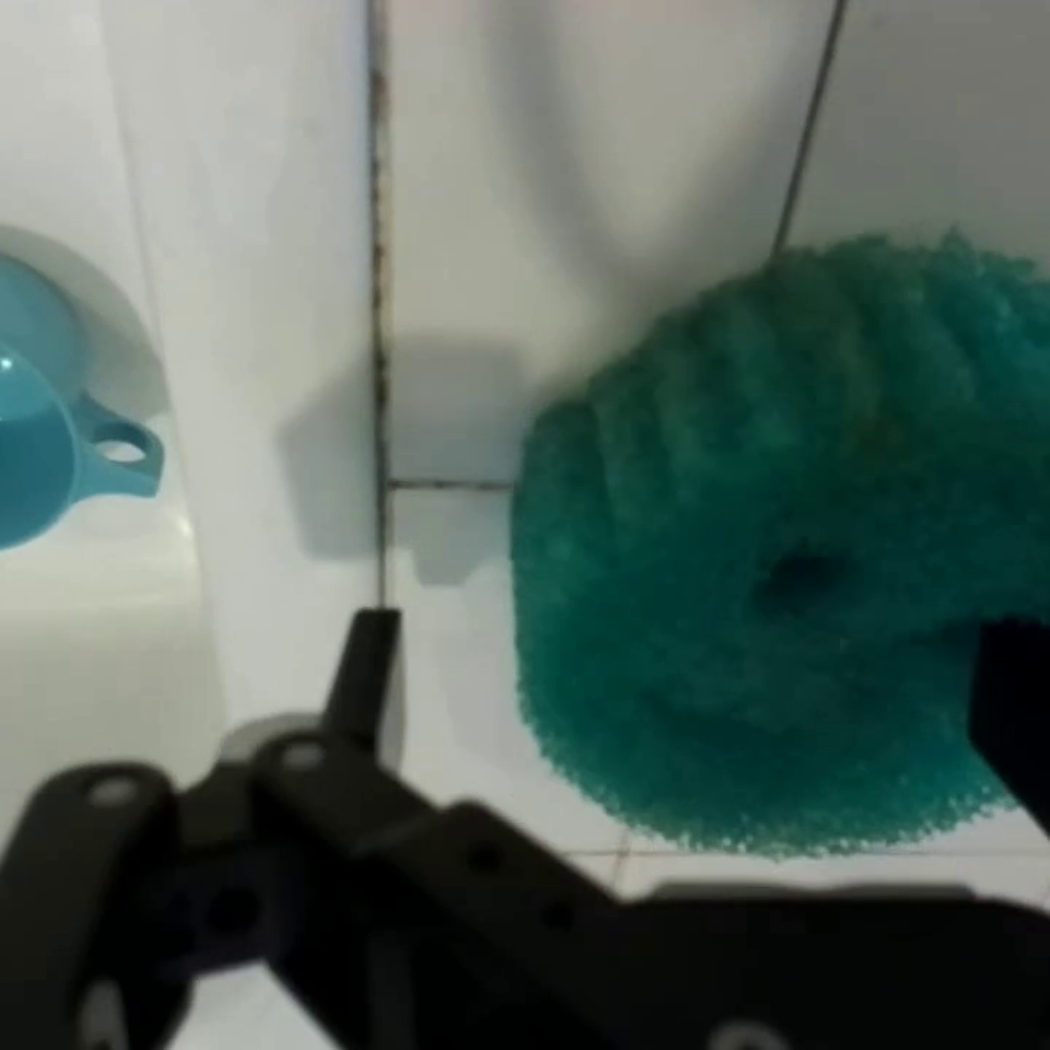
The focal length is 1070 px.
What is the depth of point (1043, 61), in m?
0.14
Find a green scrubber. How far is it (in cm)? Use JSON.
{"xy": [868, 495], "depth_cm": 12.6}
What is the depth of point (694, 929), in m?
0.08
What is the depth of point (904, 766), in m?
0.17
